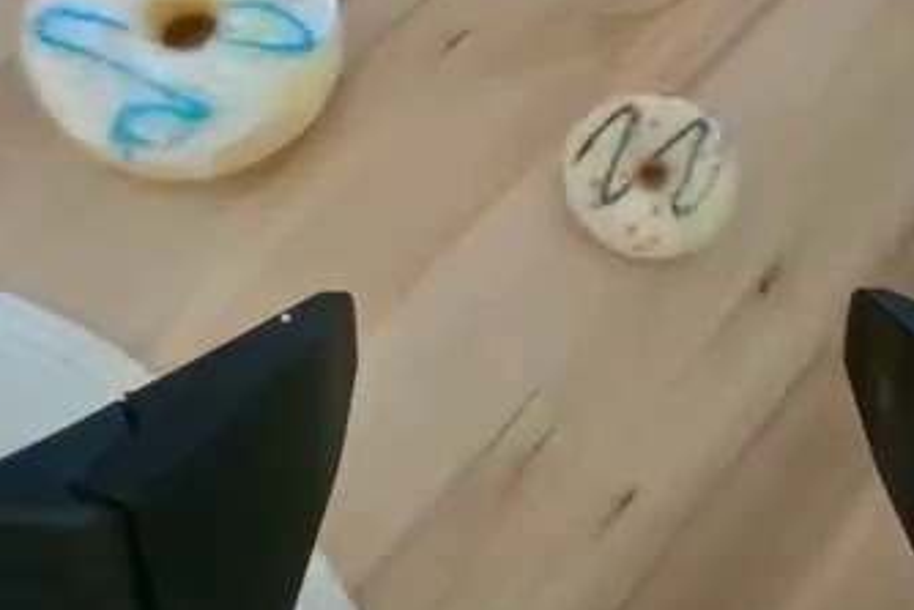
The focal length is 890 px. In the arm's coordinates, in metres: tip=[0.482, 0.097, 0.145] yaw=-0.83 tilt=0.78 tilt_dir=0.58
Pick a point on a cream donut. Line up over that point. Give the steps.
Cream donut: pixel (179, 47)
Spot straight below the gripper: (489, 464)
Gap right in the picture ≈ -0.089 m
Gap up in the picture ≈ 0.104 m
Picture right, in the arm's axes = (cos(yaw), sin(yaw)) = (cos(-0.83), sin(-0.83)) = (0.675, -0.738)
Picture up, in the arm's axes = (-sin(yaw), cos(yaw)) = (0.738, 0.675)
Move = gap right × picture right + gap up × picture up = -0.089 × (0.675, -0.738) + 0.104 × (0.738, 0.675) = (0.017, 0.136) m
Goal = tip + move = (0.482, 0.097) + (0.017, 0.136) = (0.499, 0.233) m
Length of the move = √(0.017² + 0.136²) = 0.137 m
Lined up to begin with (within 0.02 m)? 0.137 ≥ 0.02, so no
